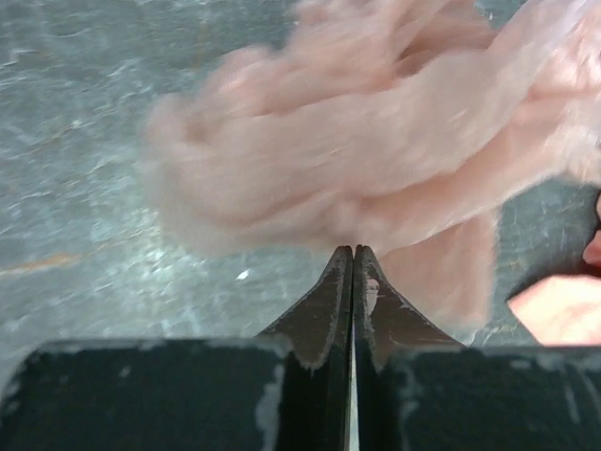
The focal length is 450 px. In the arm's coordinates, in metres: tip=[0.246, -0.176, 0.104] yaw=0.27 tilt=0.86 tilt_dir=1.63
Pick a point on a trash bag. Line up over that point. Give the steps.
Trash bag: at (370, 149)
Where the gripper would land: (314, 228)
Gap right in the image: about 0.006 m
Gap up in the image: about 0.036 m
Image right, in the arm's axes = (cos(yaw), sin(yaw)) = (cos(0.27), sin(0.27)) = (0.964, 0.267)
Image up, in the arm's axes = (-sin(yaw), cos(yaw)) = (-0.267, 0.964)
Move = gap right * image right + gap up * image up = 0.006 * (0.964, 0.267) + 0.036 * (-0.267, 0.964) = (-0.004, 0.036) m
Target = tip + move = (0.246, -0.176) + (-0.004, 0.036) = (0.242, -0.140) m
Distance to move = sqrt((-0.004)^2 + 0.036^2) = 0.036 m
Lined up to begin with (within 0.02 m)? 0.036 >= 0.02, so no
